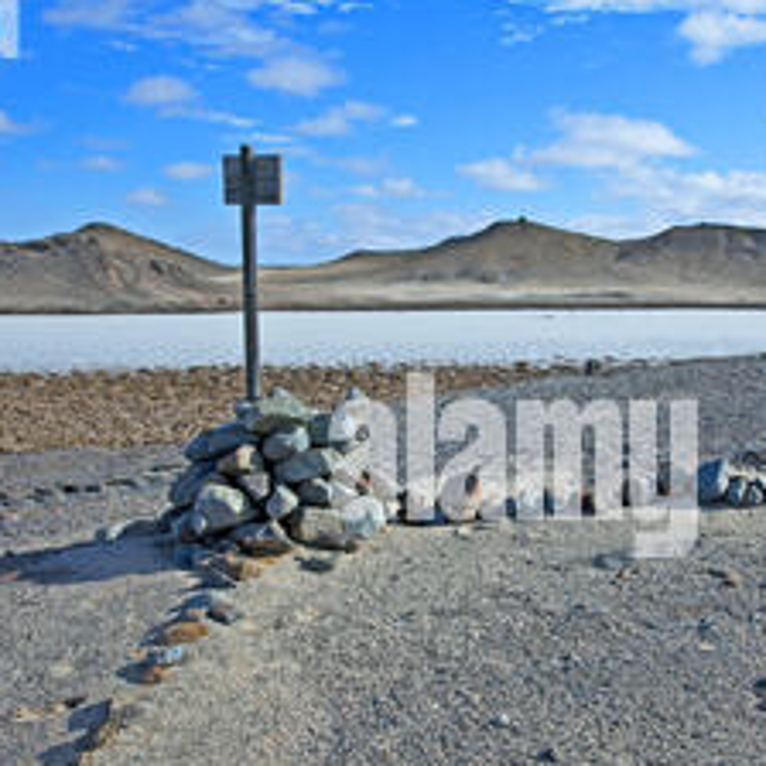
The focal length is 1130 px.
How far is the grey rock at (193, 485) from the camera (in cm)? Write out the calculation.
Opposite edges: (207, 465), (171, 506)
True size ≈ 30.1 cm
Size in pixels = √((207 - 171)² + (506 - 465)²) = 55 px
Distance from the camera = focal length · true size / size in pixels = 1130 · 30.1 / 55 = 618.4 cm
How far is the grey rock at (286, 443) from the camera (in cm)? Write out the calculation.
Opposite edges: (262, 454), (308, 433)
True size ≈ 27.7 cm
Size in pixels = √((308 - 262)² + (454 - 433)²) = 51 px
Distance from the camera = focal length · true size / size in pixels = 1130 · 27.7 / 51 = 613.7 cm
